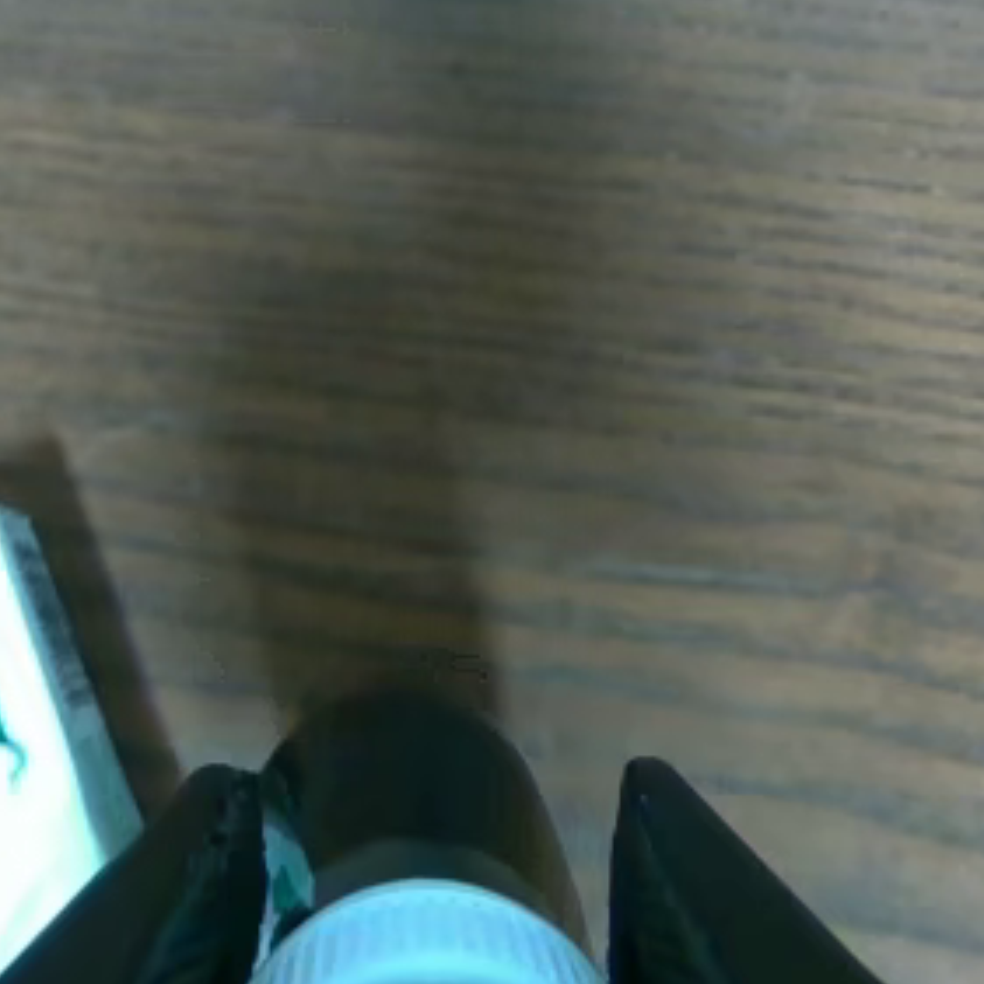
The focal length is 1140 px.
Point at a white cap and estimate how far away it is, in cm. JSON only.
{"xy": [425, 961], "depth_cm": 6.7}
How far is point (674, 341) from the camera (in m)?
0.187
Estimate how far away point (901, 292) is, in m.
0.189
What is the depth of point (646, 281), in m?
0.189
